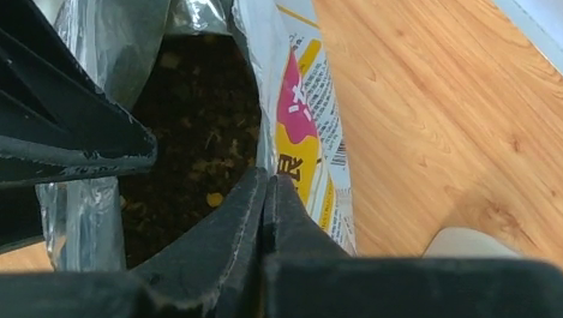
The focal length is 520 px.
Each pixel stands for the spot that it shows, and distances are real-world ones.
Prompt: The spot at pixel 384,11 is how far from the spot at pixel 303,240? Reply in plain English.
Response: The spot at pixel 303,240 and the spot at pixel 384,11 sit about 42.3 cm from each other.

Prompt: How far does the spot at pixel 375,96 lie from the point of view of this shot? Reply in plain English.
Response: The distance between the lens and the spot at pixel 375,96 is 46.5 cm.

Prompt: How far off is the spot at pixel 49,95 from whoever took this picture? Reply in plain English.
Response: Relative to the camera, the spot at pixel 49,95 sits at a depth of 13.0 cm.

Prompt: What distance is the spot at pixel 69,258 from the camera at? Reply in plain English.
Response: Seen from the camera, the spot at pixel 69,258 lies at a depth of 15.9 cm.

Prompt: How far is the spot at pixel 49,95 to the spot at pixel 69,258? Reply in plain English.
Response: The segment joining the spot at pixel 49,95 and the spot at pixel 69,258 has a length of 5.5 cm.

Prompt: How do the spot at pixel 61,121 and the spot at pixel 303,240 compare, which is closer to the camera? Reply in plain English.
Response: In this photo, of the spot at pixel 61,121 and the spot at pixel 303,240, the one closer to the camera is the spot at pixel 303,240.

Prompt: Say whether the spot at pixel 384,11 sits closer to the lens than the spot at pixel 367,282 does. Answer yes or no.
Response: no

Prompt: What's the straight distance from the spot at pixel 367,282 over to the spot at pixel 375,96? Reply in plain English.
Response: Measured in 3D, the distance from the spot at pixel 367,282 to the spot at pixel 375,96 is 44.3 cm.

